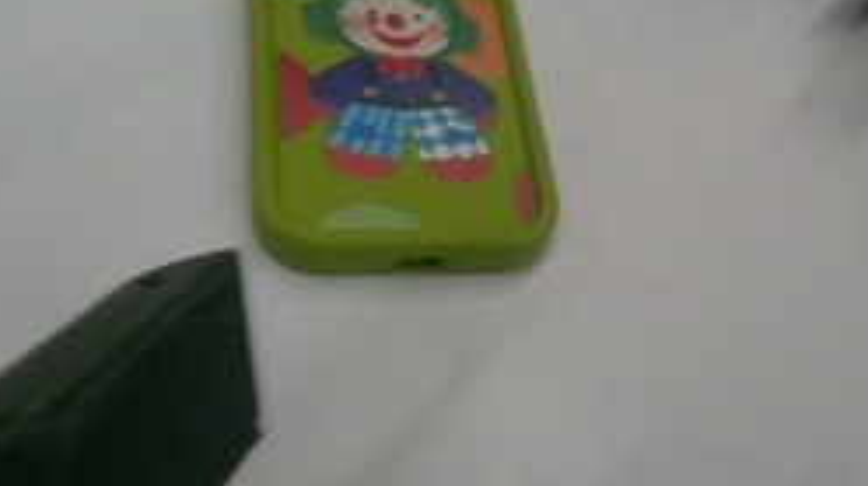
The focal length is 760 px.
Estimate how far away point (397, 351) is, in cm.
18.0
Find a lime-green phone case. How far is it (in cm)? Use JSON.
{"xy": [404, 187], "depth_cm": 18.8}
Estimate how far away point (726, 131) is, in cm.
25.2
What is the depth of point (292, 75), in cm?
19.3
